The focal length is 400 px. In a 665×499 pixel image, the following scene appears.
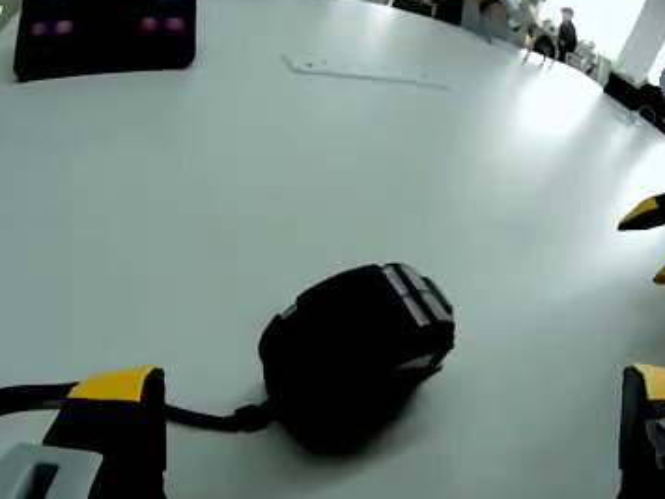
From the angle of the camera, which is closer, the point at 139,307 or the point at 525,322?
the point at 139,307

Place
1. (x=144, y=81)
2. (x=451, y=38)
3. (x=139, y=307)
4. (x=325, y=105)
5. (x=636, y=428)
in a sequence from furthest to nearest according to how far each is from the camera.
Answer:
1. (x=451, y=38)
2. (x=325, y=105)
3. (x=144, y=81)
4. (x=139, y=307)
5. (x=636, y=428)

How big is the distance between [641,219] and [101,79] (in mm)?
568

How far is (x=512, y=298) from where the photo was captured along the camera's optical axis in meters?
0.294

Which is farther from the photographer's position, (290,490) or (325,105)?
(325,105)

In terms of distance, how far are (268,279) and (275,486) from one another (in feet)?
0.422

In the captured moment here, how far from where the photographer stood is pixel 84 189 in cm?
25.1

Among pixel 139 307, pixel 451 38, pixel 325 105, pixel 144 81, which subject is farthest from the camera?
pixel 451 38

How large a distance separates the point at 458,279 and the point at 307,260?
118 millimetres

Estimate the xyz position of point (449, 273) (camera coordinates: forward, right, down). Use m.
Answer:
(0.297, 0.089, 0.020)

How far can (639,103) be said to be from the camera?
138.6 centimetres

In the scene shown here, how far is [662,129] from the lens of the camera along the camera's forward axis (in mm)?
1421

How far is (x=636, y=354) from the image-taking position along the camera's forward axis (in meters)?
0.273

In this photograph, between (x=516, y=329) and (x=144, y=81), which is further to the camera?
(x=144, y=81)

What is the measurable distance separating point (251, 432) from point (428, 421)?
0.319ft

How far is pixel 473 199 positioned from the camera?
15.22 inches

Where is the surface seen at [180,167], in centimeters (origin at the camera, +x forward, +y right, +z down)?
(29.8, -12.5, -6.1)

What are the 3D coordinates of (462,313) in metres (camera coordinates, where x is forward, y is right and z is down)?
(0.272, 0.091, 0.048)

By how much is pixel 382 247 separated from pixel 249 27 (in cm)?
49.3

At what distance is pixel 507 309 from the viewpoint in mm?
284

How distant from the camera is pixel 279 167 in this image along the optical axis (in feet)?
1.096

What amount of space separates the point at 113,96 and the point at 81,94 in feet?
0.125

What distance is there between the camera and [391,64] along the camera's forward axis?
62.3cm
